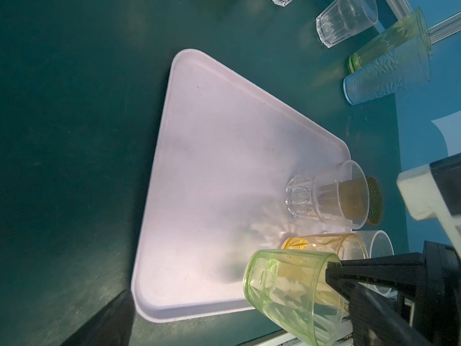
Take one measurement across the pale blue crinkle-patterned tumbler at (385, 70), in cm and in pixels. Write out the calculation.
True span: about 7.1 cm
Edge pixels: (378, 58), (396, 91)
Span in the image = sqrt((396 - 378)^2 + (91 - 58)^2) = 38 px
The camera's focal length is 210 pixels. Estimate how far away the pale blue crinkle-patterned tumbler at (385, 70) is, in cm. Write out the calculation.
Distance = focal length * true span / span in the image = 210 * 7.1 / 38 = 39.2 cm
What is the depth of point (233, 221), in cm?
25.9
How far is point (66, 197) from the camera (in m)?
0.168
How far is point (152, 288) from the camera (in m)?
0.195
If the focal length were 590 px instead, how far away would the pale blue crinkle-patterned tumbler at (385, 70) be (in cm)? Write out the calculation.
Distance = focal length * true span / span in the image = 590 * 7.1 / 38 = 110.2 cm
